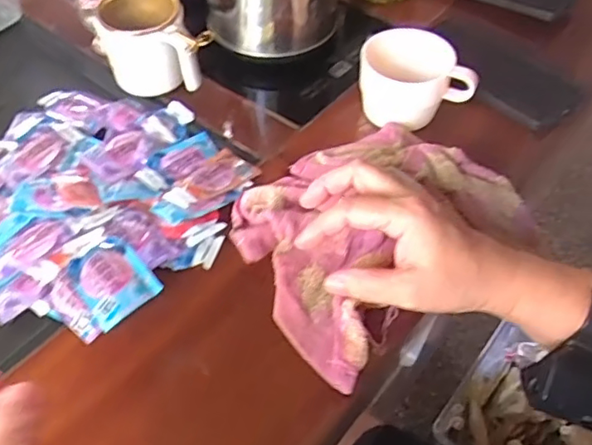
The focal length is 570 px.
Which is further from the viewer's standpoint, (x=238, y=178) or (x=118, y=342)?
(x=238, y=178)

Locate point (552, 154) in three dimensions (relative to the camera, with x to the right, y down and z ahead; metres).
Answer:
(0.254, -0.067, 0.565)

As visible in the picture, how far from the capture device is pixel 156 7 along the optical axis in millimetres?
527

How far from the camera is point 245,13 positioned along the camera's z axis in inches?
22.99

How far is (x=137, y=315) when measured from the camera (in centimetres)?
39.3

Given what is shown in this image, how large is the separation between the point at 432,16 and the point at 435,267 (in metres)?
0.422

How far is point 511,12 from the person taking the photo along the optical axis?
62.7 centimetres

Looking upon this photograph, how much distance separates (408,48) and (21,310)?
0.397 m

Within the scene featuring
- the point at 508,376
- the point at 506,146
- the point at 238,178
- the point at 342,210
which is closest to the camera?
the point at 342,210

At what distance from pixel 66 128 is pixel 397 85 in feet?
0.993

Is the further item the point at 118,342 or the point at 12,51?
the point at 12,51

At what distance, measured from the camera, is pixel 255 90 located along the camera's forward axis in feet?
2.001

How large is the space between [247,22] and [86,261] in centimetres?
31.6

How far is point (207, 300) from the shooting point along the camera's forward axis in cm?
40.7

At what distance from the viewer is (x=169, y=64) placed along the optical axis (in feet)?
1.705

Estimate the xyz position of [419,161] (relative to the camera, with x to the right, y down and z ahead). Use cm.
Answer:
(9.7, -4.8, 44.6)

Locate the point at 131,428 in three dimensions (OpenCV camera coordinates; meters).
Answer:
(-0.100, 0.126, 0.342)

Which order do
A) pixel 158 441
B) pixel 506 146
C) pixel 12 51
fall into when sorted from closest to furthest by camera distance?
pixel 158 441 → pixel 506 146 → pixel 12 51

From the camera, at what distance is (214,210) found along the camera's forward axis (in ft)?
1.464

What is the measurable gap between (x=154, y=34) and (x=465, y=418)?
2.474 ft

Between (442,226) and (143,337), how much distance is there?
0.698 ft

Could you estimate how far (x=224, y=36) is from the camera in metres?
0.577

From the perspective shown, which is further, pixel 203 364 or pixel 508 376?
pixel 508 376
